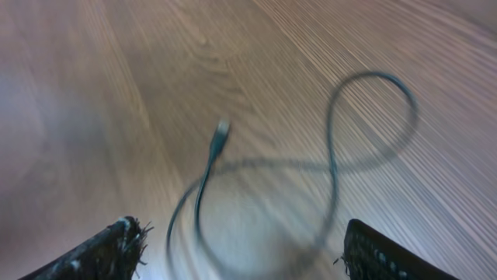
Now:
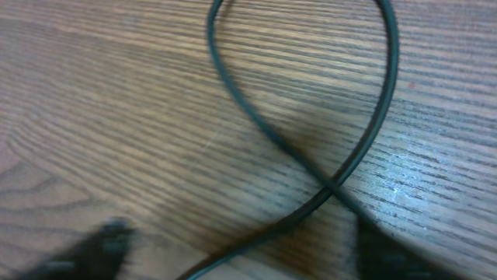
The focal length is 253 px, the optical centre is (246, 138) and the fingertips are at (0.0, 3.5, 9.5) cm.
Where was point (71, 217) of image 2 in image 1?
[239, 110]
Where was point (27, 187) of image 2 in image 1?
[226, 87]
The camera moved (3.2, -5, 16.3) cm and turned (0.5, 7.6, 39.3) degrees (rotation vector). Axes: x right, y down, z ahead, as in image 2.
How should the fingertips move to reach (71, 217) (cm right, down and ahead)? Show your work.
Same point in image 1: (239, 110)
Lens distortion: small
Corrected for the turn = (239, 110) rotated by (-0.5, -7.6, -39.3) degrees = (192, 134)
Parallax in x = 192 − 71 = 121 px
Pixels from centre = 192 − 246 = -54 px
Depth = (focal length × move right − pixels from centre × move ahead) / parallax = (253 × 3.2 − (-54) × 16.3) / 121 = (809.6 − (-880.2)) / 121 = 1689.8 / 121 = 14.0 cm
Right of the camera = (x − centre x) × depth / focal length = (71 − 246) × 14.0 / 253 = -9.7 cm
Down from the camera = (y − centre y) × depth / focal length = (217 − 138) × 14.0 / 253 = 4.4 cm
Offset = (right, down, depth) − fingertips = (-9.7, 4.4, 14.0) − (0.0, 3.5, 9.5) = (-9.7, 0.9, 4.5) cm
Would closing now pinch that exact spot? no
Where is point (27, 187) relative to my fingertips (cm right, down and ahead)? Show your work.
Same point in image 1: (226, 87)
Lens distortion: small
Corrected for the turn = (226, 87) rotated by (-0.5, -7.6, -39.3) degrees = (166, 124)
Parallax in x = 166 − 27 = 139 px
Pixels from centre = 166 − 246 = -80 px
Depth = (focal length × move right − pixels from centre × move ahead) / parallax = (253 × 3.2 − (-80) × 16.3) / 139 = (809.6 − (-1304)) / 139 = 2113.6 / 139 = 15.2 cm
Right of the camera ≈ -13.3 cm
Down from the camera ≈ 3.0 cm
Offset = (right, down, depth) − fingertips = (-13.3, 3.0, 15.2) − (0.0, 3.5, 9.5) = (-13.3, -0.5, 5.7) cm
Would closing now pinch that exact spot? no
